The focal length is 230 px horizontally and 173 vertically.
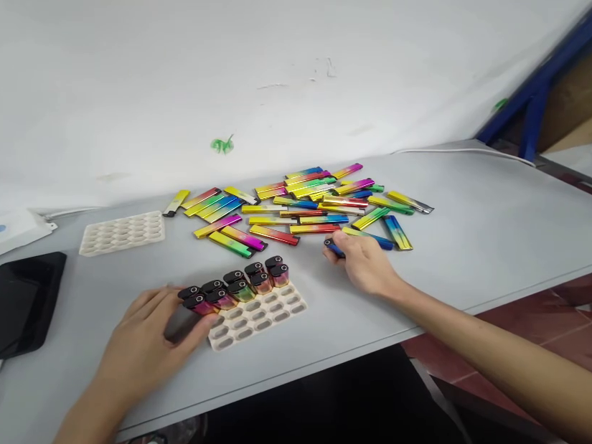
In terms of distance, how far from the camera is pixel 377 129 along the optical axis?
0.464 meters

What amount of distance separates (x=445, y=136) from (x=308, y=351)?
664mm

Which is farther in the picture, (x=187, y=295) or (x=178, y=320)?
(x=178, y=320)

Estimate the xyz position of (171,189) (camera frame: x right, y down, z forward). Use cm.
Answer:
(-23.8, -8.2, 41.8)

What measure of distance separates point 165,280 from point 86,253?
0.142 meters

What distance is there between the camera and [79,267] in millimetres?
323

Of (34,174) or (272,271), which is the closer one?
(272,271)

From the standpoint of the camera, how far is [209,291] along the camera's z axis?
227 mm

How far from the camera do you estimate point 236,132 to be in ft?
1.181

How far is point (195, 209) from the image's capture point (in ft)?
1.263

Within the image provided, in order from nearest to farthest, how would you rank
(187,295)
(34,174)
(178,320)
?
(187,295)
(178,320)
(34,174)

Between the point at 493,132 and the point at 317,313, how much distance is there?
70.1 cm

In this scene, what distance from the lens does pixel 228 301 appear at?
27.8 centimetres

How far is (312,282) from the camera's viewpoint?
0.321 metres

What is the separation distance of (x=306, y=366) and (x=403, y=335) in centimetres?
11.9

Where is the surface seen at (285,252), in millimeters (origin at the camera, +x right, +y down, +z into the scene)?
(-17, 60, 349)

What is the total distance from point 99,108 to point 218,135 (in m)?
0.159

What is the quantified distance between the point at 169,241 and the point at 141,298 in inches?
4.95

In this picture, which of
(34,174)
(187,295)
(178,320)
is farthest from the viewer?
(34,174)

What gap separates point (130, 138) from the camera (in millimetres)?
323

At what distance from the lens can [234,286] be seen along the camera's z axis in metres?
0.229

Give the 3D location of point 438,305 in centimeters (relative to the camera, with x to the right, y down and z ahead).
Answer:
(15.0, 11.6, 25.7)

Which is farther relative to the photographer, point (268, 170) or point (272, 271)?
point (268, 170)
